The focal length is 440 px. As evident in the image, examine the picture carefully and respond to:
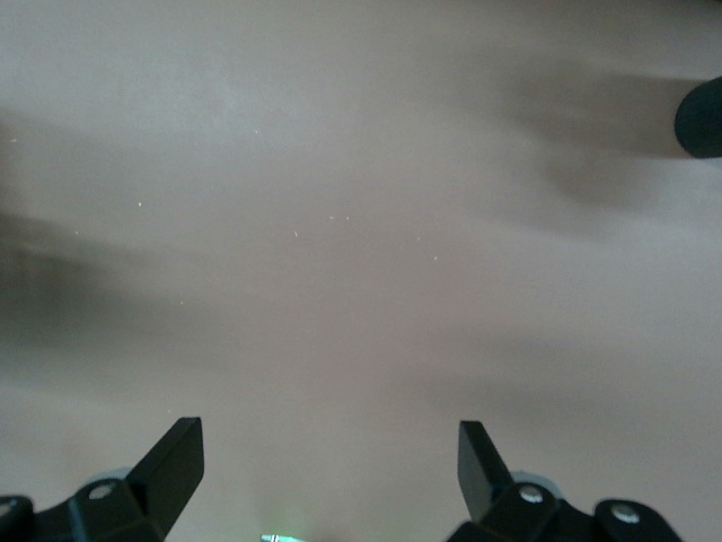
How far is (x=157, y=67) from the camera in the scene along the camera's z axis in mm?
568

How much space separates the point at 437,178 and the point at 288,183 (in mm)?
199

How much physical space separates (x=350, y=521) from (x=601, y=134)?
0.669 metres

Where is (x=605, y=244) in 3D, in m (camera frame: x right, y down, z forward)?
(0.326, -0.038, 0.586)

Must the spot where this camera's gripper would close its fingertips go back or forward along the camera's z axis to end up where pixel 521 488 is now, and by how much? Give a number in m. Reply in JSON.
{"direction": "back", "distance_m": 0.055}

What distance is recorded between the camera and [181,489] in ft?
0.446

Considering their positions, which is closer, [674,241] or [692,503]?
[674,241]

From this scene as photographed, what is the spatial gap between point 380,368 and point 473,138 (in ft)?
1.122

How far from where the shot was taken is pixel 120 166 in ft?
1.949

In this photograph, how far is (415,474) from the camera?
0.664 m

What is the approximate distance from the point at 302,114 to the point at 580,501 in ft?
2.287

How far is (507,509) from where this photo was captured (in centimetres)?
10.1

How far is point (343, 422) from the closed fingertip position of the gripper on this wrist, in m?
0.516

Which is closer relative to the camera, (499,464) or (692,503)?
(499,464)

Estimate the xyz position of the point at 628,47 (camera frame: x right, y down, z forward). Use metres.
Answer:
(0.331, -0.280, 0.539)

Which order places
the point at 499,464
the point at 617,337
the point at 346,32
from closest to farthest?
the point at 499,464, the point at 346,32, the point at 617,337

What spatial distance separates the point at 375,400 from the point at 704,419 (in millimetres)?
478

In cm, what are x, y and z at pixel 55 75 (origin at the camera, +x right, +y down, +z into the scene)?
(-40.9, -26.3, 57.5)

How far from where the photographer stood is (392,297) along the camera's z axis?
0.612m

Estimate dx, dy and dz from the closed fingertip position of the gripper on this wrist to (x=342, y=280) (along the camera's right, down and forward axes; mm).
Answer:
(-19, -49, 447)

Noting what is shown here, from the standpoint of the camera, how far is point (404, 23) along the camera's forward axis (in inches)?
21.46

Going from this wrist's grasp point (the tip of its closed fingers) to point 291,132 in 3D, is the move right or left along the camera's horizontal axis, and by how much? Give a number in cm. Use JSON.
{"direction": "left", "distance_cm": 8.5}

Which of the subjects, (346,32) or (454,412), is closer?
(346,32)

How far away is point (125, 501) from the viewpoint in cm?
10.9

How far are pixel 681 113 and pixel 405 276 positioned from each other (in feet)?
1.311

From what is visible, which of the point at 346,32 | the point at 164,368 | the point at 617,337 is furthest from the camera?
the point at 164,368

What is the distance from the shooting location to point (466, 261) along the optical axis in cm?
59.9
